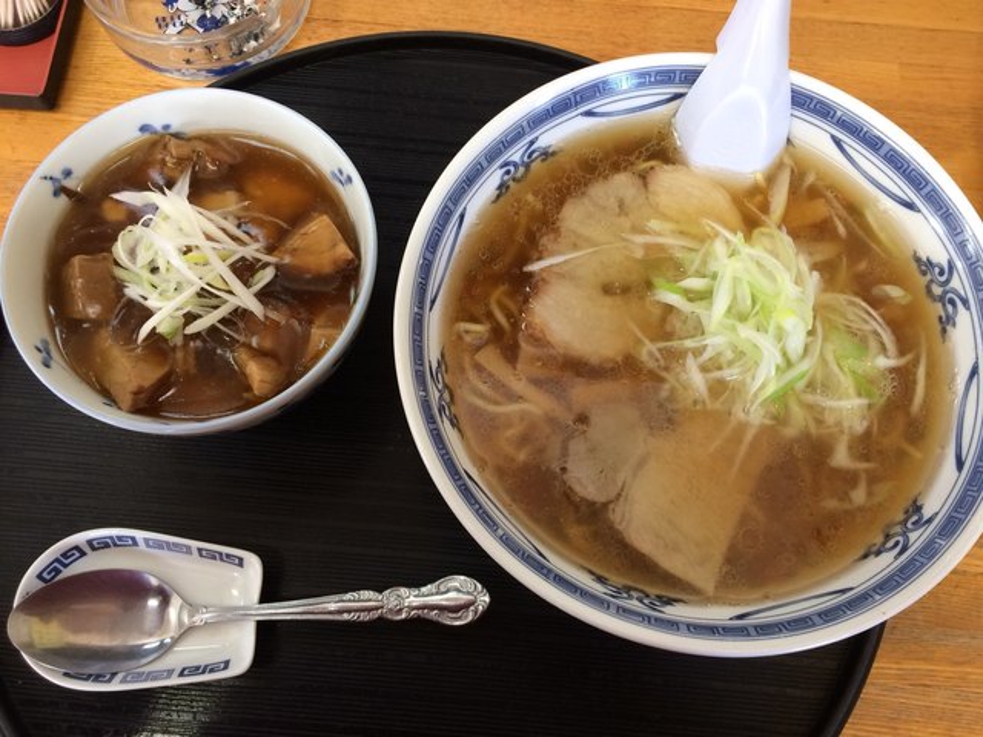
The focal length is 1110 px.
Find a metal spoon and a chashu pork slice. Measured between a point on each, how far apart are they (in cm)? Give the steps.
Metal spoon: at (158, 614), depth ≈ 39.8 cm
Chashu pork slice: at (595, 277), depth ≈ 44.4 cm
Gap across the image ≈ 20.4 cm
Depth gap = 44.4 - 39.8 = 4.6 cm
Distance = √(gap across the image² + depth gap²) = √(20.4² + 4.6²) = 20.9 cm
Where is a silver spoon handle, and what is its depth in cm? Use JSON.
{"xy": [367, 604], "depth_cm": 40.1}
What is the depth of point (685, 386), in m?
0.433
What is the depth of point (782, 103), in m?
0.436
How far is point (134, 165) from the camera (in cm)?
45.0
